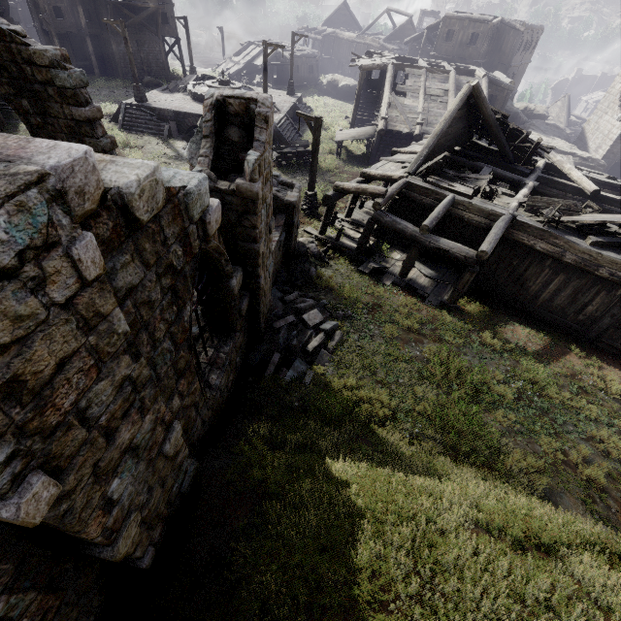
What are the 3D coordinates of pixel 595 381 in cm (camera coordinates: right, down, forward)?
(967, 242, 1055)

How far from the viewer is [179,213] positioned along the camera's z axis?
3.79 m

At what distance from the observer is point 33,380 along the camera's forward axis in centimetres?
179

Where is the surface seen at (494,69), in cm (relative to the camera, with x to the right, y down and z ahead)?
(1820, -2387, 3073)

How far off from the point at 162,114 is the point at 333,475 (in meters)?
28.6

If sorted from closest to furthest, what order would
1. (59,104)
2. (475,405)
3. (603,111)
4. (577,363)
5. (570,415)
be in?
(475,405) → (570,415) → (59,104) → (577,363) → (603,111)

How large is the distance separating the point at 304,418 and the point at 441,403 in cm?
417

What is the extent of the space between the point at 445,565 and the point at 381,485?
128 cm

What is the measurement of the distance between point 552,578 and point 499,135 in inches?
718

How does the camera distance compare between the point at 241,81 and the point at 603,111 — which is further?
the point at 241,81

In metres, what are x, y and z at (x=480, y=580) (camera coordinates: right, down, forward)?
(1.92, 3.05, 3.51)

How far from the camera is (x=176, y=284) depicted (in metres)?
3.99

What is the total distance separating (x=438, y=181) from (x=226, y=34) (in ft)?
281

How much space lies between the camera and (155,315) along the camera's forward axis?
142 inches

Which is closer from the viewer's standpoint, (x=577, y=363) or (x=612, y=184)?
(x=577, y=363)

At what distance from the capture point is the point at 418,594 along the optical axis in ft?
11.1

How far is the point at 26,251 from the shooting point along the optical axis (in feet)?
5.30

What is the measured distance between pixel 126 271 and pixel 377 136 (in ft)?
79.7

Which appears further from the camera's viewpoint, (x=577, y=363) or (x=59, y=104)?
(x=577, y=363)

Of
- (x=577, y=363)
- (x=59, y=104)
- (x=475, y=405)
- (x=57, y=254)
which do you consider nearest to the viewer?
(x=57, y=254)

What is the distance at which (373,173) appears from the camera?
14906 mm

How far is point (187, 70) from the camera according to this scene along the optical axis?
44.9 metres

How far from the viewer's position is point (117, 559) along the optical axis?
3.04 meters
